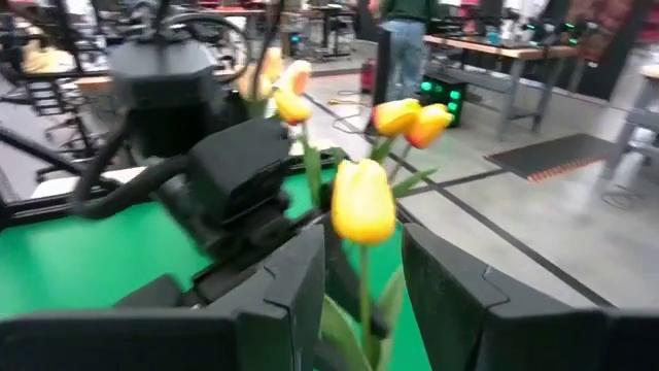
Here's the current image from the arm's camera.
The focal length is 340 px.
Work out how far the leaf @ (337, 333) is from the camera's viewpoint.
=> 17.8 cm
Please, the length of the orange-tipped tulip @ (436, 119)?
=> 4.6 cm
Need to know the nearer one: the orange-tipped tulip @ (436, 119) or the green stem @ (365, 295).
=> The green stem
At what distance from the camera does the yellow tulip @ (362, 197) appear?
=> 18.3 cm
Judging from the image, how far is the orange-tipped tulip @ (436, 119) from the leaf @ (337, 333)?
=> 21.2 cm
